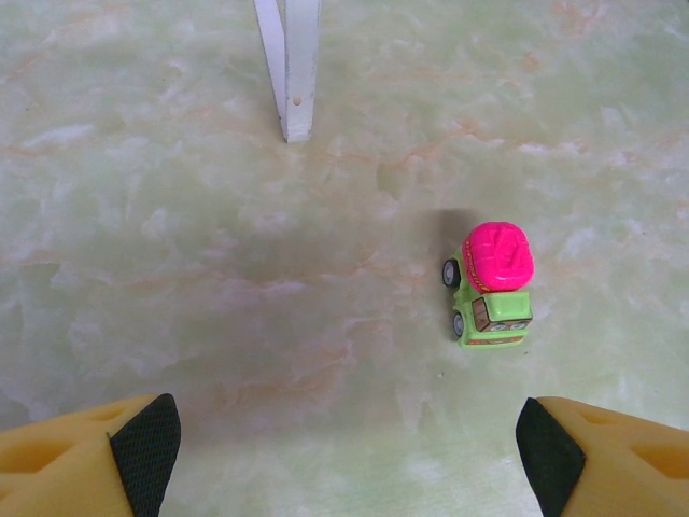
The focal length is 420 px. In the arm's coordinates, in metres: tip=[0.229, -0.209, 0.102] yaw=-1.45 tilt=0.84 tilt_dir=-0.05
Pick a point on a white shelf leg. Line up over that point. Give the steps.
White shelf leg: pixel (292, 70)
Spot straight below the gripper: (312, 391)
Gap right in the image ≈ -0.017 m
Gap up in the image ≈ 0.113 m
Image right, in the arm's axes = (cos(yaw), sin(yaw)) = (cos(-1.45), sin(-1.45)) = (0.121, -0.993)
Image up, in the arm's axes = (-sin(yaw), cos(yaw)) = (0.993, 0.121)
Move = gap right × image right + gap up × image up = -0.017 × (0.121, -0.993) + 0.113 × (0.993, 0.121) = (0.110, 0.031) m
Goal = tip + move = (0.229, -0.209) + (0.110, 0.031) = (0.339, -0.178) m
Length of the move = √(0.110² + 0.031²) = 0.114 m
Already lined up (within 0.02 m)? 0.114 ≥ 0.02, so no
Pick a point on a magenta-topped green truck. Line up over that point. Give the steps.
Magenta-topped green truck: pixel (491, 285)
Spot straight below the gripper: (312, 391)
Gap right in the image ≈ 0.067 m
Gap up in the image ≈ 0.041 m
Image right, in the arm's axes = (cos(yaw), sin(yaw)) = (cos(-1.45), sin(-1.45)) = (0.121, -0.993)
Image up, in the arm's axes = (-sin(yaw), cos(yaw)) = (0.993, 0.121)
Move = gap right × image right + gap up × image up = 0.067 × (0.121, -0.993) + 0.041 × (0.993, 0.121) = (0.049, -0.062) m
Goal = tip + move = (0.229, -0.209) + (0.049, -0.062) = (0.278, -0.271) m
Length of the move = √(0.049² + (-0.062)²) = 0.079 m
Already lined up (within 0.02 m)? 0.079 ≥ 0.02, so no
